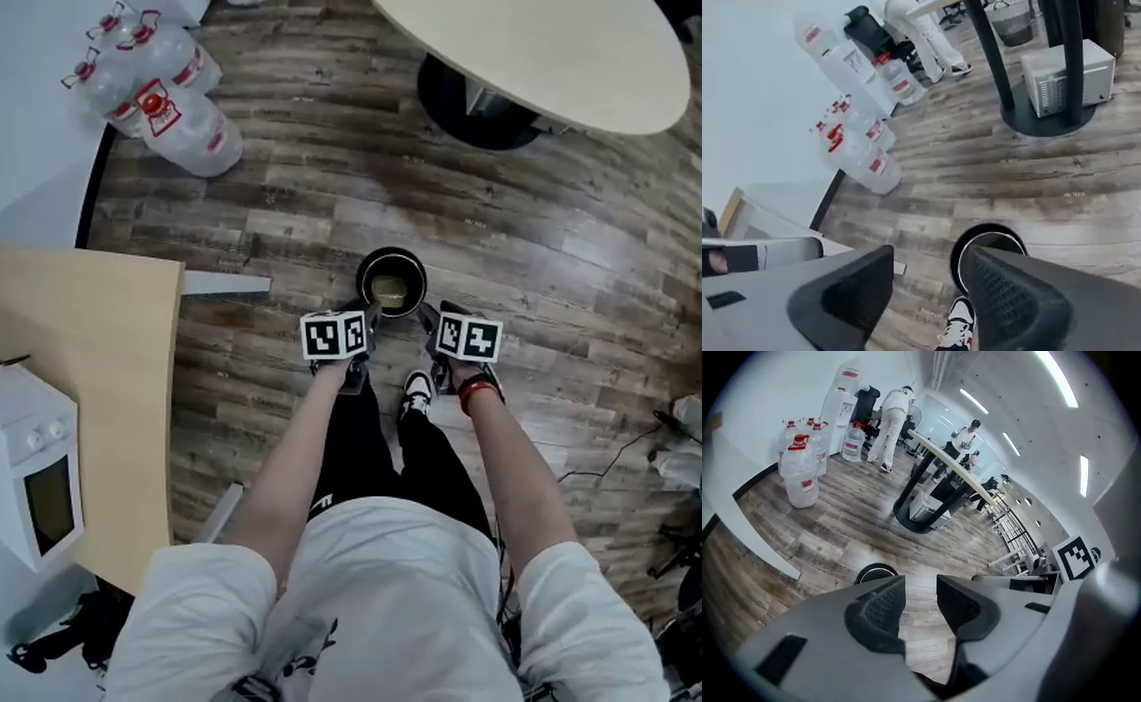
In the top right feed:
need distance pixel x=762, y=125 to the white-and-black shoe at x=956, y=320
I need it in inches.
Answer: ~71.8 inches.
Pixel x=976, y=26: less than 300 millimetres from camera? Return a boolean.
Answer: False
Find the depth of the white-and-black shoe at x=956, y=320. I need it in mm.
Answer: ~596 millimetres.
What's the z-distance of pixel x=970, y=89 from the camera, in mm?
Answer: ~1456 millimetres.
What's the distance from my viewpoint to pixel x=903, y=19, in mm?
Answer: ~1344 millimetres.
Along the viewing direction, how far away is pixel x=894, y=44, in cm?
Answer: ~211.2 centimetres.
